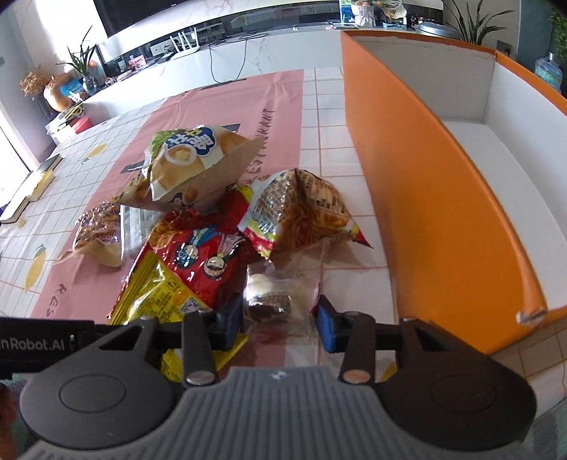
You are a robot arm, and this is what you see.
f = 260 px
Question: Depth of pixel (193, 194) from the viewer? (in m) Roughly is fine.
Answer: 0.17 m

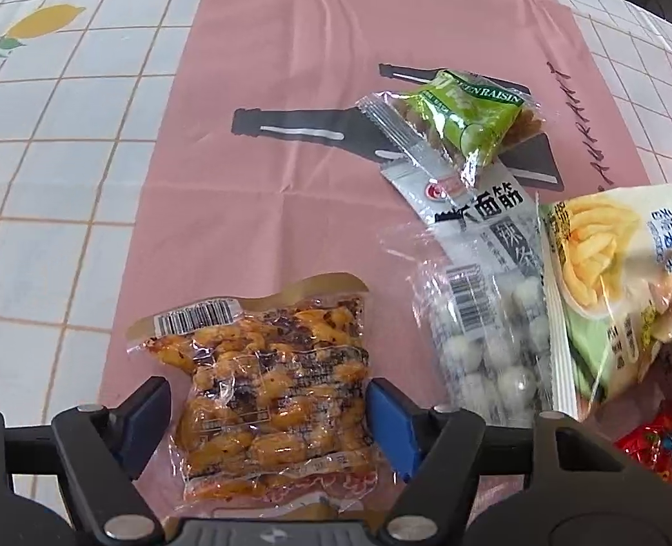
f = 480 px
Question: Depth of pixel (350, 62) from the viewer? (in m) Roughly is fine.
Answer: 0.26 m

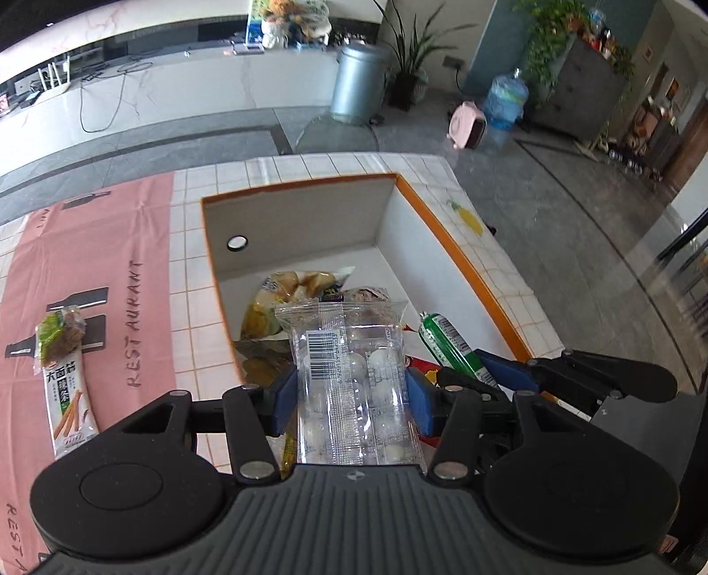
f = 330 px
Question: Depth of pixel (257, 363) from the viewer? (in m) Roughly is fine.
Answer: 0.28 m

